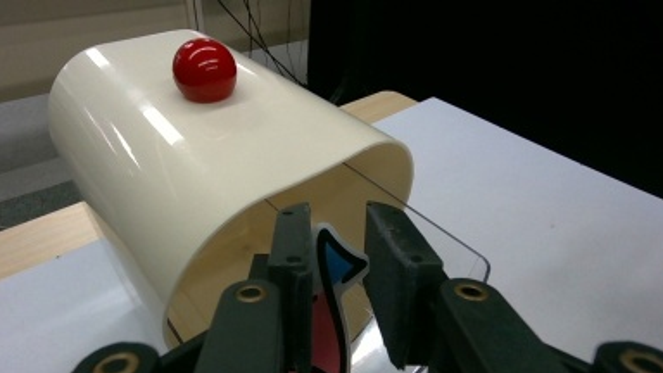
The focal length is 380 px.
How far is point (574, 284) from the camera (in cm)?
36.0
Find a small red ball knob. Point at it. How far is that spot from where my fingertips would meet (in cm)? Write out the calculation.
Where the fingertips would meet: pixel (338, 232), depth ≈ 11.4 cm
Small red ball knob: pixel (204, 64), depth ≈ 14.7 cm
Forward = object depth - fingertip depth = 14.7 - 11.4 = 3.3 cm
Right of the fingertips ≈ -5.0 cm
Down from the fingertips ≈ -6.4 cm
Total distance = √(forward² + right² + down²) = √(3.3² + (-5.0)² + (-6.4)²) = 8.8 cm
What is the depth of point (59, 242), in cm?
39.2
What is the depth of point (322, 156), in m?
0.13
